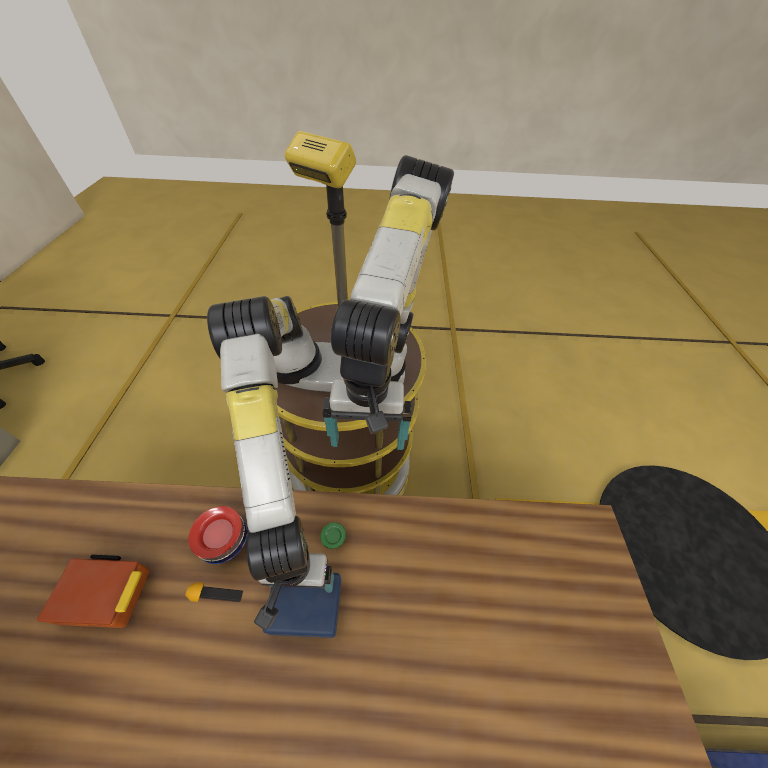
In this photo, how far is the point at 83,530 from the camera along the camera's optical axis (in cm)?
82.6

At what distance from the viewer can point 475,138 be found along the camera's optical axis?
4.48 m

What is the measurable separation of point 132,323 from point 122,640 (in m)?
2.49

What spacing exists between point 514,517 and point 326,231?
3.39 metres

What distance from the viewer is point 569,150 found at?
4.54 metres

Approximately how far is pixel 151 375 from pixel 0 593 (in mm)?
1748

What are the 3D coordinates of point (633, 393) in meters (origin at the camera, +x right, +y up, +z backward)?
(1.625, -0.062, -2.296)

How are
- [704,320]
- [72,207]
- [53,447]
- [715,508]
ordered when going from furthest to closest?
[72,207] → [704,320] → [53,447] → [715,508]

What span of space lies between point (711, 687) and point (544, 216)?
158.04 inches

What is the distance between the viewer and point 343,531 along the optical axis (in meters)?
0.83

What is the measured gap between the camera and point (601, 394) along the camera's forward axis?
7.486 feet

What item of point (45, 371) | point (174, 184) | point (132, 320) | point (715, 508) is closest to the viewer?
point (715, 508)

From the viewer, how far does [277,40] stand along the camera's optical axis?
12.659 ft

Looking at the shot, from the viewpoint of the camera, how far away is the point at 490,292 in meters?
2.97

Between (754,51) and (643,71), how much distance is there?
109.4cm

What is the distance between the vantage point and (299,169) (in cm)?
82.7

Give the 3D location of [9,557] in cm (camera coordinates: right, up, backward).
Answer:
(-83.3, -38.6, -78.4)

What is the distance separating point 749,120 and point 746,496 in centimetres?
510.4

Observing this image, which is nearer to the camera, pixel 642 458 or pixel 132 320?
pixel 642 458

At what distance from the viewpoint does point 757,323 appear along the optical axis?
9.217 ft

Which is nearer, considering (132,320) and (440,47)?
(132,320)

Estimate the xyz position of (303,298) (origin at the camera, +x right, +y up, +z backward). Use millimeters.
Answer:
(-648, 688, -2836)

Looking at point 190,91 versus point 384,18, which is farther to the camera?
point 190,91
